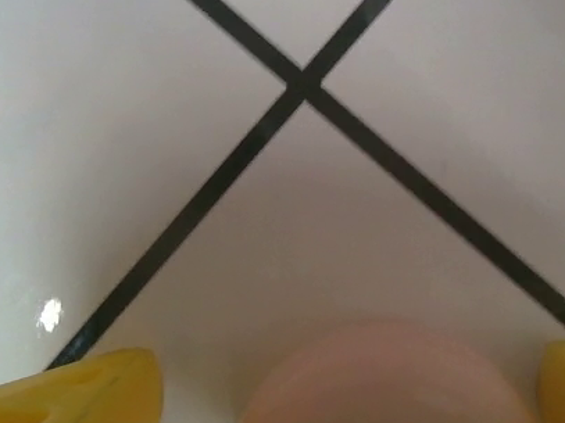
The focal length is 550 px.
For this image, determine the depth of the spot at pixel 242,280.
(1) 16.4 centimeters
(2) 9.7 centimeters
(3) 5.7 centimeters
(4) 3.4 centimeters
2

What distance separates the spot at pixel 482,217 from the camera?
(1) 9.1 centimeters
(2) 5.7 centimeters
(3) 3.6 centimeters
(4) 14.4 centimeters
1

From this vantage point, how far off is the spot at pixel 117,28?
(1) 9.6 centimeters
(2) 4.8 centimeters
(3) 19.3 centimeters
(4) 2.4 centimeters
1

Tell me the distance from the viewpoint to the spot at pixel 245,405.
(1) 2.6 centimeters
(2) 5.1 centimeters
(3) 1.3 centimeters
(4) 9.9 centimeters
4

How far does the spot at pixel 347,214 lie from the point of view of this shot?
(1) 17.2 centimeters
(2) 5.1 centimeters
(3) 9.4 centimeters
3

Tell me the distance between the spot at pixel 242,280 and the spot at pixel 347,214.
2.2 centimeters

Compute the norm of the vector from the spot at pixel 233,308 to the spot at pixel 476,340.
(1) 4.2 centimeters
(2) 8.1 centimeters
1

